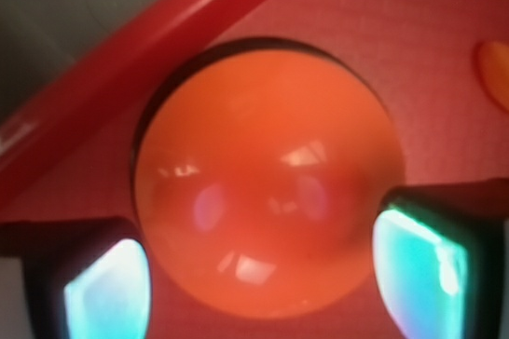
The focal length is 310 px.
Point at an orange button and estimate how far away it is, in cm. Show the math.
Pixel: (270, 158)
Edges: (220, 308), (311, 52)
Apparent size = √((311 - 220)² + (308 - 52)²) = 272 px
Real size ≈ 6.9 cm
Depth = focal length · real size / apparent size = 310 · 6.9 / 272 = 7.9 cm
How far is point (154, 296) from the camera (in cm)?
10.5
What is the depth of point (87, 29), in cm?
16.0
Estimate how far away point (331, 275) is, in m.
0.078
